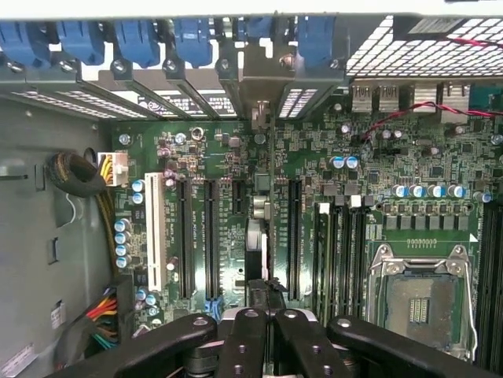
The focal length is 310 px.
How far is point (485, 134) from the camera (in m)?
0.221
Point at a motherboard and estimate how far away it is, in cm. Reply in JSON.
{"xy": [362, 224], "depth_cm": 22.6}
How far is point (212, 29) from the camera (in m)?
0.109
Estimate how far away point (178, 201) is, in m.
0.229
